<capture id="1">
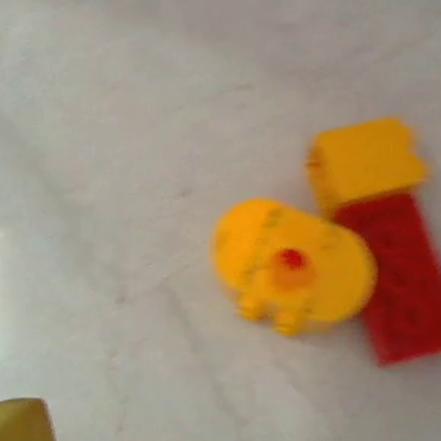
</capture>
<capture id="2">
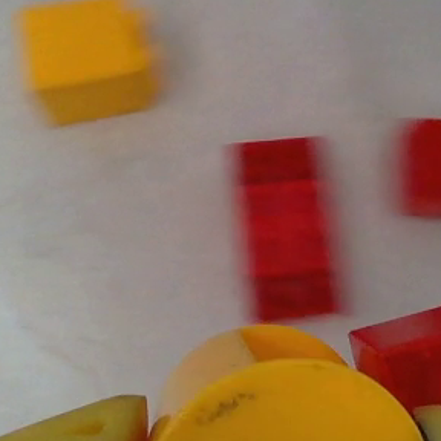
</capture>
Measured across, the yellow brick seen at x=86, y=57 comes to 4.3 centimeters.
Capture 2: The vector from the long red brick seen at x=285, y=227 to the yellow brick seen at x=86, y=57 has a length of 8.8 centimeters.
